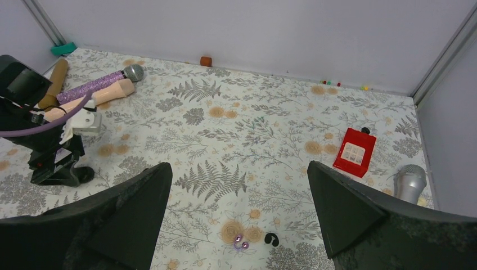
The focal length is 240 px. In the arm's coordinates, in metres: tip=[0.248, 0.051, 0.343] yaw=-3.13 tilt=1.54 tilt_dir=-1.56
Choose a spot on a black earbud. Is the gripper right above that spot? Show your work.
Black earbud: at (275, 243)
Where the gripper would land: (249, 269)
Offset right in the picture ≈ 0.048 m
Offset up in the picture ≈ 0.041 m
Picture right, in the arm's axes = (cos(yaw), sin(yaw)) = (cos(-3.13), sin(-3.13)) = (-1.000, -0.012)
Picture up, in the arm's axes = (-sin(yaw), cos(yaw)) = (0.012, -1.000)
Move = offset right * picture right + offset up * picture up = 0.048 * (-1.000, -0.012) + 0.041 * (0.012, -1.000) = (-0.048, -0.042) m
New position = tip + move = (0.248, 0.051) + (-0.048, -0.042) = (0.200, 0.009) m
Length of the move = sqrt((-0.048)^2 + (-0.042)^2) = 0.064 m
Lined up (within 0.02 m)? 0.064 >= 0.02, so no
